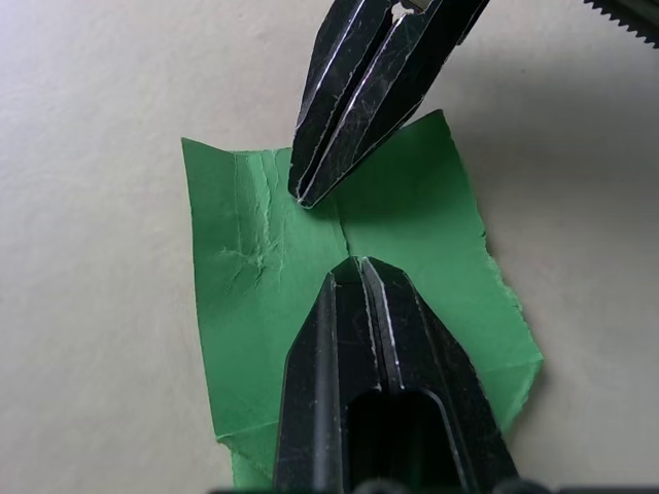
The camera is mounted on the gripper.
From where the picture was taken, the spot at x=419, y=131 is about 12.4 cm away.
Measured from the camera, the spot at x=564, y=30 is 15.3 cm away.
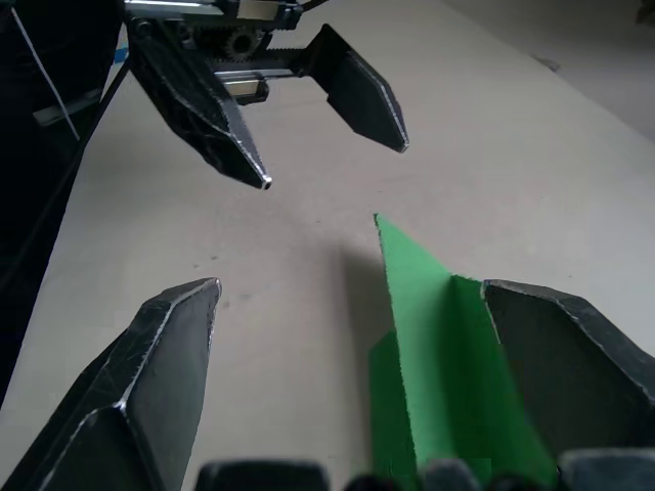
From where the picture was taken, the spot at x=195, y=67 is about 13.2 cm away.
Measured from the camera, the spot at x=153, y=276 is 20.6 cm away.
